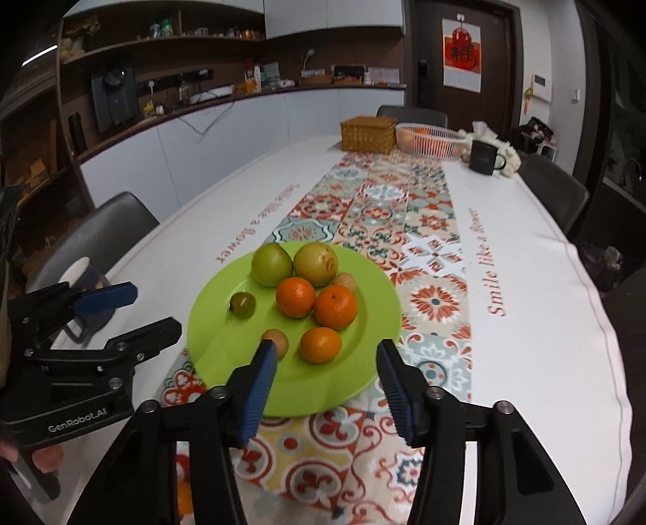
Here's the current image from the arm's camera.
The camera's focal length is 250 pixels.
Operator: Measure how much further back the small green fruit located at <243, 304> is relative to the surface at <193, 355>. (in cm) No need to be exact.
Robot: 4
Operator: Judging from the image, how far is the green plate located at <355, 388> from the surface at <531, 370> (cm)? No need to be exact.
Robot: 19
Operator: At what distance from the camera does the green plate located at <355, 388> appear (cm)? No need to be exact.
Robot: 18
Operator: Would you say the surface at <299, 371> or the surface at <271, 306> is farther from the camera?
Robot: surface at <271, 306>
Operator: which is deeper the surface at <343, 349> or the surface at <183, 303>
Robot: surface at <183, 303>
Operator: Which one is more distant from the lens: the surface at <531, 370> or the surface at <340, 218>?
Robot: surface at <340, 218>
